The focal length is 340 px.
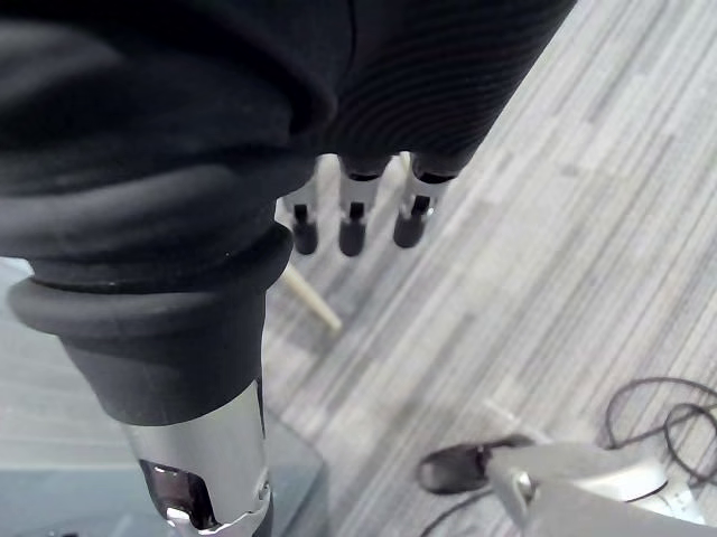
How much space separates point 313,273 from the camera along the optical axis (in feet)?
2.730

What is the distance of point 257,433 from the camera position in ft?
0.284

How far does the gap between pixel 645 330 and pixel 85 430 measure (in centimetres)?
75.6

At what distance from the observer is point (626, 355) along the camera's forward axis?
53.4 centimetres

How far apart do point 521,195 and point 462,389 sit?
407 millimetres

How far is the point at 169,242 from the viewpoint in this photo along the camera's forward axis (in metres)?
0.044

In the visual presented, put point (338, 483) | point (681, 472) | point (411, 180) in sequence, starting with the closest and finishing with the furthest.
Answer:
point (411, 180)
point (681, 472)
point (338, 483)

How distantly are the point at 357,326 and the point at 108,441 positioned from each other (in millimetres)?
477

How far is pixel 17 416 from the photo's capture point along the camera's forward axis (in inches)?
11.48

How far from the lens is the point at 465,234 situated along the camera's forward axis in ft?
2.325

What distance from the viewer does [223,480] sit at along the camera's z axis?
10.1 cm

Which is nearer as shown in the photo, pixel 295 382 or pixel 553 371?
pixel 553 371

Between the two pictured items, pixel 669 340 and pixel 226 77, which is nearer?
pixel 226 77

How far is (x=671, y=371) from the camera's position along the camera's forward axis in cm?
50.6

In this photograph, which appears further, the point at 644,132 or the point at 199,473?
the point at 644,132

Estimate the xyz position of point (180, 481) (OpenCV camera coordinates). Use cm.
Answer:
(-5.0, 5.9, 10.1)

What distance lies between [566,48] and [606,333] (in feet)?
2.186

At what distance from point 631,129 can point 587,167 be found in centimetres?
11.0

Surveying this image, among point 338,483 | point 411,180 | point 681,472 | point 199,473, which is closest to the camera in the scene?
point 199,473

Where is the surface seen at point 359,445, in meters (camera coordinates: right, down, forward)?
(0.019, 0.307, 0.638)

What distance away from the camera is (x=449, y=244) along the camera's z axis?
71.5cm

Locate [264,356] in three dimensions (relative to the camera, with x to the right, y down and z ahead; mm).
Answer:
(-197, 173, 796)

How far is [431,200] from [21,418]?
1.260ft
